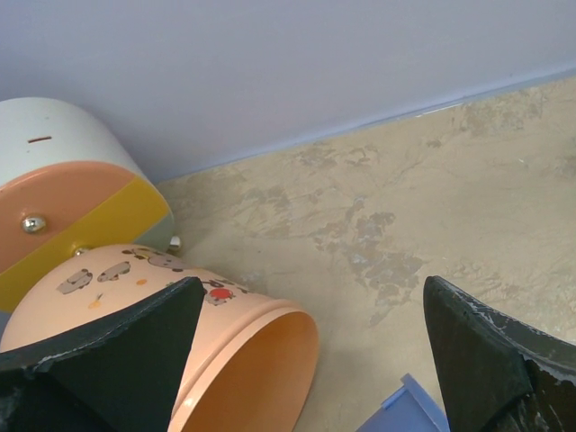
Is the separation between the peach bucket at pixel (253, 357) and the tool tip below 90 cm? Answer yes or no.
Yes.
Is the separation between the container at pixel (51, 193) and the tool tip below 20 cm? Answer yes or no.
No.
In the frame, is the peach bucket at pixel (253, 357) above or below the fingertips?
Below.
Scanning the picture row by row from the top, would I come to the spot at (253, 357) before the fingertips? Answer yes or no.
No.
